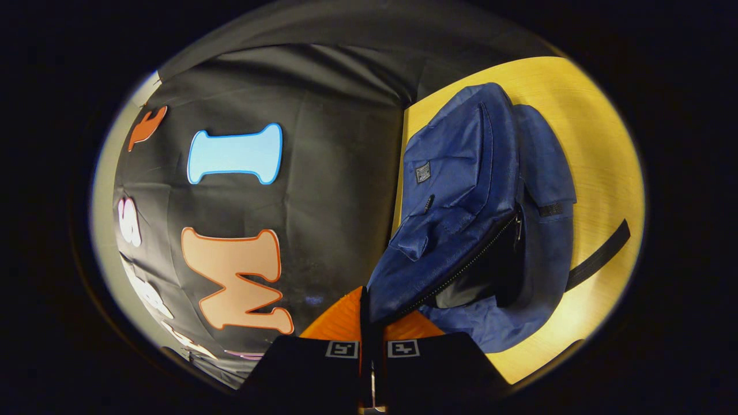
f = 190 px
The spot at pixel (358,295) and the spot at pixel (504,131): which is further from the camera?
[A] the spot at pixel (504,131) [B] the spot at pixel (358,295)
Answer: A
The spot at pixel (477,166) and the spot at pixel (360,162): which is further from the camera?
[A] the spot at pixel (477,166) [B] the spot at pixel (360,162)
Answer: B
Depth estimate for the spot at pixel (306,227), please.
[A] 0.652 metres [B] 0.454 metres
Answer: B
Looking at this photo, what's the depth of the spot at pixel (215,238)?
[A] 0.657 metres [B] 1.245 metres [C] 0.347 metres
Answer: C
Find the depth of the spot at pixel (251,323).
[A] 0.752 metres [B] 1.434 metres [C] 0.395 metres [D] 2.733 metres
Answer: C
